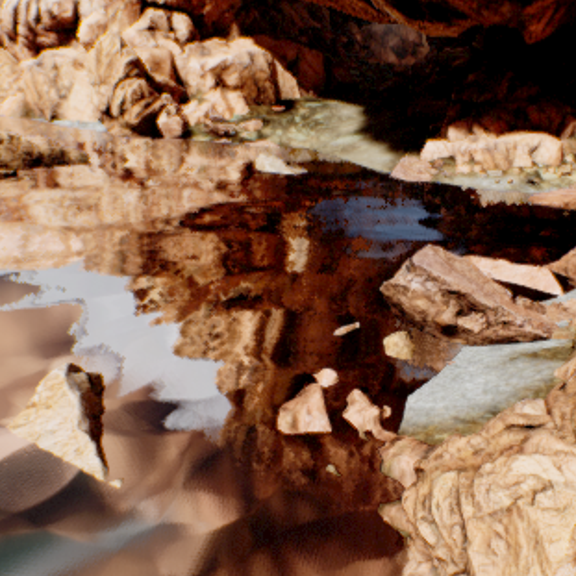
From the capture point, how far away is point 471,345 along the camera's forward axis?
16451 millimetres

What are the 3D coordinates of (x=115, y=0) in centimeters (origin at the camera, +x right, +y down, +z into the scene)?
(-1605, -2787, 6382)

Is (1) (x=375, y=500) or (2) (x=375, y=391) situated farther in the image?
(2) (x=375, y=391)

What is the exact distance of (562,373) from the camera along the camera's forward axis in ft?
42.3

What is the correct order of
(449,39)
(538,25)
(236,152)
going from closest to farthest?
(538,25), (236,152), (449,39)

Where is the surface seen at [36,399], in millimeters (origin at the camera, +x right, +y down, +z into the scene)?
(-4945, 2313, 12933)

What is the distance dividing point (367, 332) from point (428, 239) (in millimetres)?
11428

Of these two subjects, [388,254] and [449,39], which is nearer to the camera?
[388,254]

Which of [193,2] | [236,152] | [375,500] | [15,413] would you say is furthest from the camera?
[193,2]

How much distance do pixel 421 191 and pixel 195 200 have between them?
15.0 metres

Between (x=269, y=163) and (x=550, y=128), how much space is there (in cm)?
2227

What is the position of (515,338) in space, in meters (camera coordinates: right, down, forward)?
(6.42, 1.42, 15.71)

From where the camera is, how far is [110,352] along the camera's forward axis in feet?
52.7

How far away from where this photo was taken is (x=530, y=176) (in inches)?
1667

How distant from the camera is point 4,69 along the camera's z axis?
2880 inches

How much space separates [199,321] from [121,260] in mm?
6678

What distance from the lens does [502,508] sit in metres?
7.66

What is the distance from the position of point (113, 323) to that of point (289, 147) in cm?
4216

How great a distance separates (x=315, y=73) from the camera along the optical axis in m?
69.7

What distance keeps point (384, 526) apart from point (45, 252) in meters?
18.5

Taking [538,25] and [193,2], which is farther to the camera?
[193,2]

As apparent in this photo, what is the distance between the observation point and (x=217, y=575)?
892 centimetres

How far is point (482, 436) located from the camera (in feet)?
29.3
